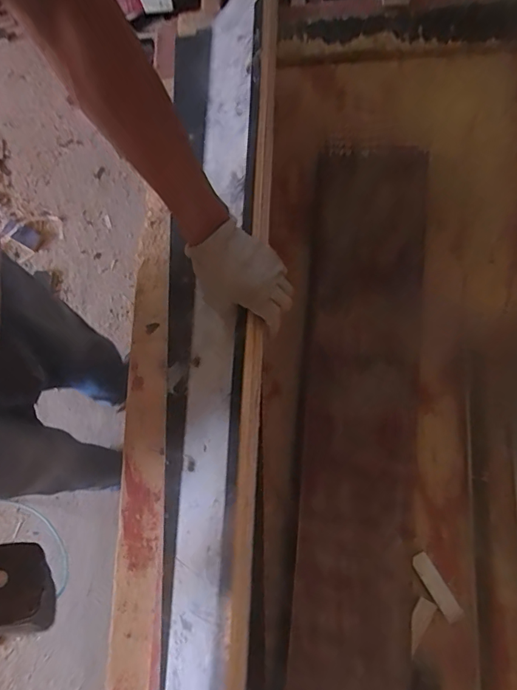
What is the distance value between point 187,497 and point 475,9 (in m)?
0.92

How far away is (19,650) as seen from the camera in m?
1.12

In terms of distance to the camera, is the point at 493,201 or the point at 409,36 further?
the point at 409,36

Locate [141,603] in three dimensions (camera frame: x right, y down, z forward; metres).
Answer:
(-0.184, 0.404, 0.606)

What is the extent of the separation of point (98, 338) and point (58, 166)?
1.03m

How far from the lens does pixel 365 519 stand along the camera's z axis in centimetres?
59.5

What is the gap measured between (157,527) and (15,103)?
173.0 centimetres

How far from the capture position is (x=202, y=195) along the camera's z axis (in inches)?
19.97

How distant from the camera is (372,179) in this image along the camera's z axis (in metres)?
0.77

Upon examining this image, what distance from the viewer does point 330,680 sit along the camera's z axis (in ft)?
1.74

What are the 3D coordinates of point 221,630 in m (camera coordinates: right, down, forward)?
(-0.047, 0.348, 0.477)

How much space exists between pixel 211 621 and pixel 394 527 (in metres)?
0.28

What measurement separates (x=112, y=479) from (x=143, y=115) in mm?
798

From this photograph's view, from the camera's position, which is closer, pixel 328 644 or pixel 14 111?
pixel 328 644

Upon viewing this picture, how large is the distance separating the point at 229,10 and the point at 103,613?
1.42 meters

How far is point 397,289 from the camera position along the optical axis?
706 mm

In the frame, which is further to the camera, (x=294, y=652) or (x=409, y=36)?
(x=409, y=36)

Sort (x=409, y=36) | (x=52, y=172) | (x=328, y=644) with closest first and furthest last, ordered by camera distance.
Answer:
(x=328, y=644) → (x=409, y=36) → (x=52, y=172)

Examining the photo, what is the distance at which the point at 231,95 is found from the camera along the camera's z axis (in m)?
0.75

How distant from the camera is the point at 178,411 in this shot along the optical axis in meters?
0.67

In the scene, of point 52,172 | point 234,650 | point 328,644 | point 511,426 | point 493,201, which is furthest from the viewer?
point 52,172

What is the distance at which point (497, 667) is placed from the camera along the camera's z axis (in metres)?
0.60

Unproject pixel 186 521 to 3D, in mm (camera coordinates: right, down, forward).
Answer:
(-106, 255, 580)
